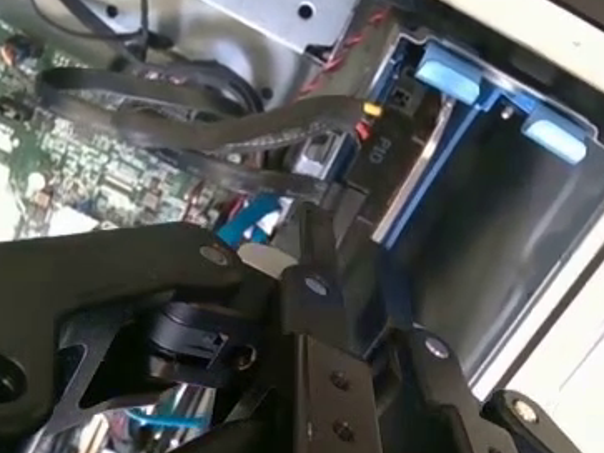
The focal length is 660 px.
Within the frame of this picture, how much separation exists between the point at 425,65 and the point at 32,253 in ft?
0.361

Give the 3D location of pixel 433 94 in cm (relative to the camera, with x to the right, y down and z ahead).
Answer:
(3.5, -3.5, 17.8)

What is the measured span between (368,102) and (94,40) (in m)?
0.197

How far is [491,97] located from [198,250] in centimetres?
10.5

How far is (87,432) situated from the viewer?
39.0 cm

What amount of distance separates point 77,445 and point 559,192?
12.66 inches

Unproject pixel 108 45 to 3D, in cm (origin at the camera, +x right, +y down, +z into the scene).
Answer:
(-9.2, -8.6, 32.4)

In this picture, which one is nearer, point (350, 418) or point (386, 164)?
point (350, 418)

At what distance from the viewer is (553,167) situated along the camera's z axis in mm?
221

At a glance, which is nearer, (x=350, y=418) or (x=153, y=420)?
(x=350, y=418)

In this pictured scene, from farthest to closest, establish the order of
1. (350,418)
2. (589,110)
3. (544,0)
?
1. (589,110)
2. (544,0)
3. (350,418)

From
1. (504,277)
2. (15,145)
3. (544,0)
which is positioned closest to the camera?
(544,0)

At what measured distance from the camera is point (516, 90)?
0.173 m

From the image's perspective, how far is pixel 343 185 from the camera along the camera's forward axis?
0.190 meters

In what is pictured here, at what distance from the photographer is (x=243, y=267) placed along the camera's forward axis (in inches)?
4.57

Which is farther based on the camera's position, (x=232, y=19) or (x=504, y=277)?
(x=232, y=19)

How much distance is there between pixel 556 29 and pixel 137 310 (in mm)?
113

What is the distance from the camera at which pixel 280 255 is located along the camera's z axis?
134mm

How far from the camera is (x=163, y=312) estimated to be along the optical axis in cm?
10.2

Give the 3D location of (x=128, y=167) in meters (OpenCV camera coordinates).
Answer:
(-0.087, -0.029, 0.336)

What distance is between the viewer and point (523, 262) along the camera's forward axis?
213 mm

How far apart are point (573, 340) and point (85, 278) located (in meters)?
0.324

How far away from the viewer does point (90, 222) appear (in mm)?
345
